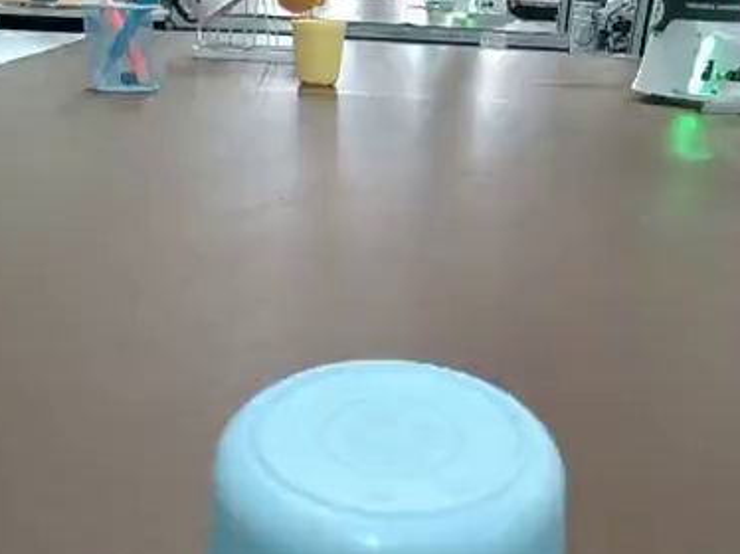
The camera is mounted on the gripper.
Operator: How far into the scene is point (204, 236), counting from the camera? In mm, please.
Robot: 469 millimetres
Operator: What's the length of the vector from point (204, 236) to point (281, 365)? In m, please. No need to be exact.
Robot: 0.17 metres
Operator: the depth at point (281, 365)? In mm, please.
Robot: 318 millimetres
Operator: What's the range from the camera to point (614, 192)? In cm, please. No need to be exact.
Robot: 61 centimetres
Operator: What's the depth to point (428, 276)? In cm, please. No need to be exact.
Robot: 42 centimetres
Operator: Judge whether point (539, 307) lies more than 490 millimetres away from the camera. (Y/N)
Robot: N
